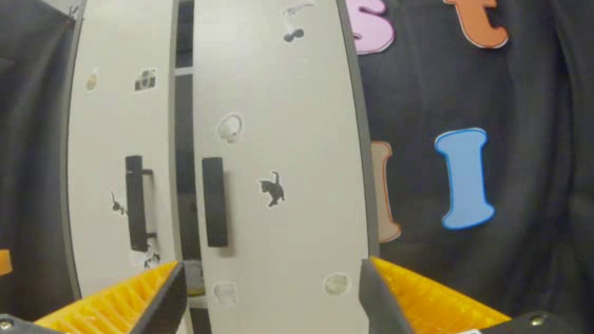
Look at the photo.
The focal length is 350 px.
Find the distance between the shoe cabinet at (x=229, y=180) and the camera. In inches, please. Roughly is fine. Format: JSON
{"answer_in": 19}
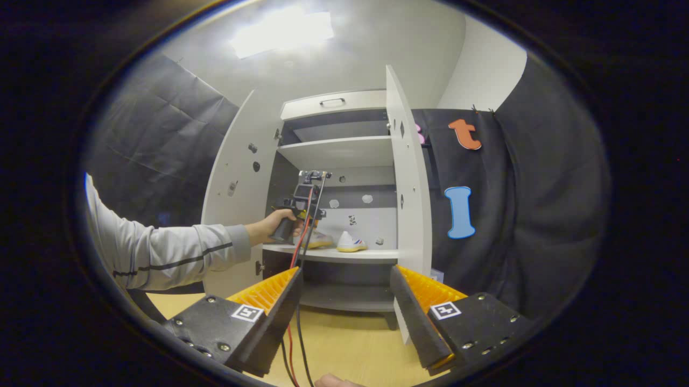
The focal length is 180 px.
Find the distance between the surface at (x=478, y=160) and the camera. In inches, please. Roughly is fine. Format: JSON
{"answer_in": 32}
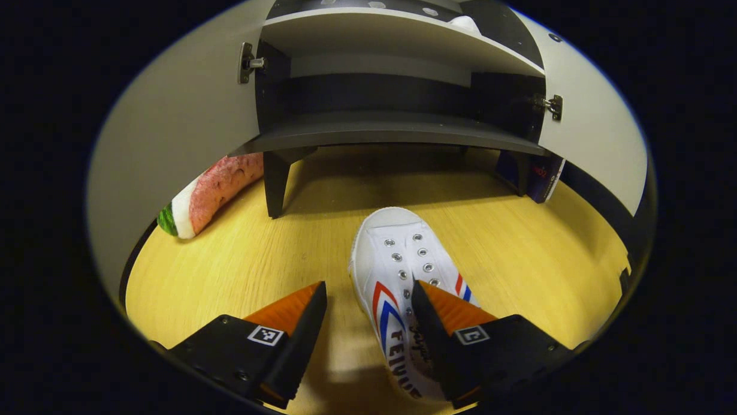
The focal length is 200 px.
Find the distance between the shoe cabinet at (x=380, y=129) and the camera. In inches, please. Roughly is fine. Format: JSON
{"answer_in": 7}
